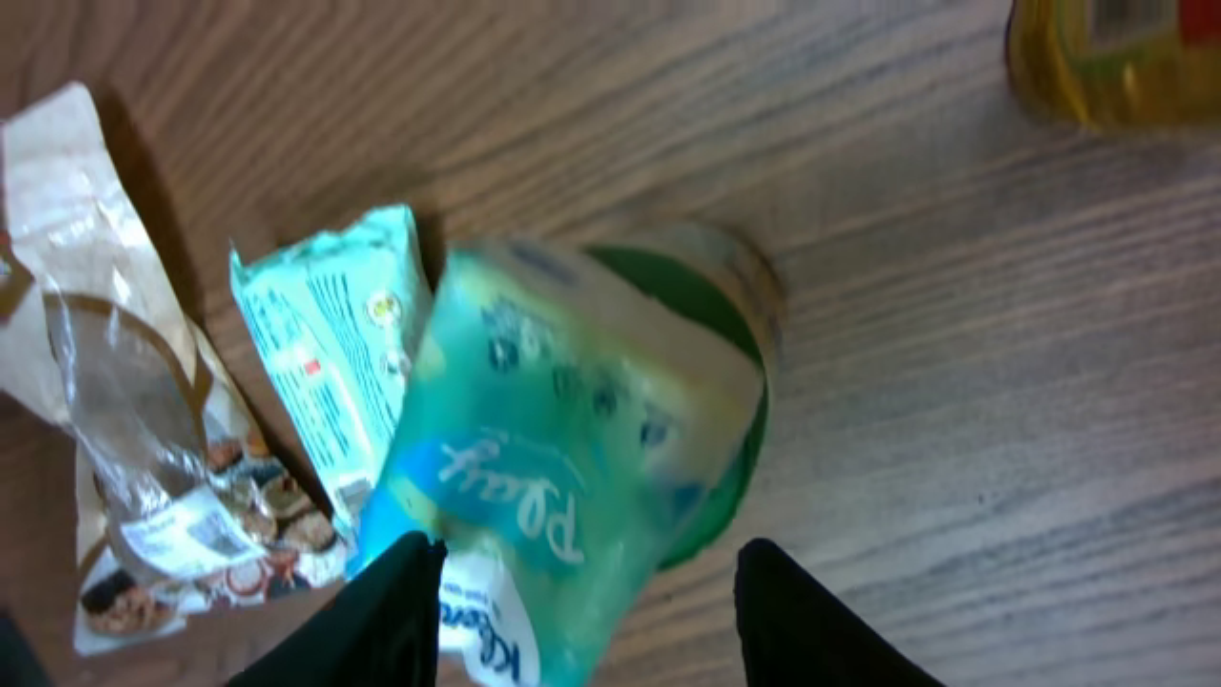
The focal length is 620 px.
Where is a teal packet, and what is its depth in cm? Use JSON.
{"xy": [582, 401], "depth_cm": 8.7}
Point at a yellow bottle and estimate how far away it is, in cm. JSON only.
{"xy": [1113, 58], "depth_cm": 10.3}
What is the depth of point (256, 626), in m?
0.32
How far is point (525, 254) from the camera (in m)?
0.10
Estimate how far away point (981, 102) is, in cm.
15.4
